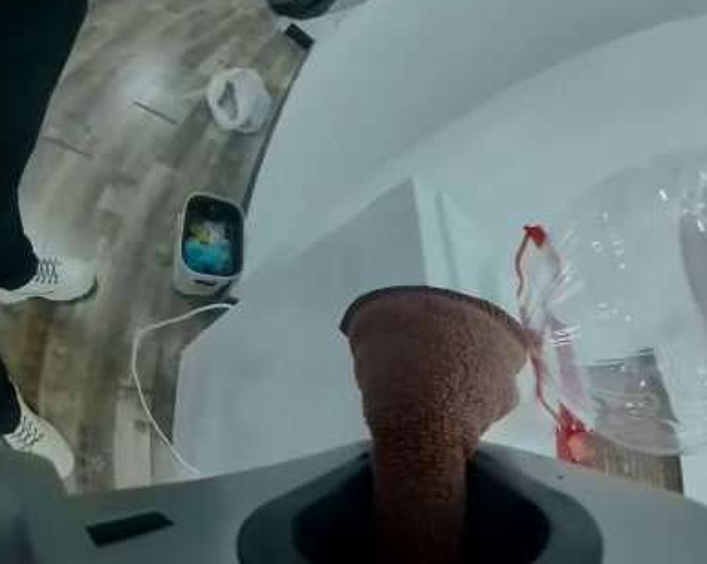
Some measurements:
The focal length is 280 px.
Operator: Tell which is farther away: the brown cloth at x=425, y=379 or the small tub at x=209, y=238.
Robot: the small tub
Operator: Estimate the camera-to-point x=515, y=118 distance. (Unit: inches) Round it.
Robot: 12 inches
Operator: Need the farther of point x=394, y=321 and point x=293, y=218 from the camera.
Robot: point x=293, y=218
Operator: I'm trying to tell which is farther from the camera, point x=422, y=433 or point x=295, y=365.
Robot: point x=295, y=365
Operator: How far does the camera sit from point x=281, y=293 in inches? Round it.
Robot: 12 inches
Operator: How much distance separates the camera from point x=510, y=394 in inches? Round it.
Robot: 3 inches
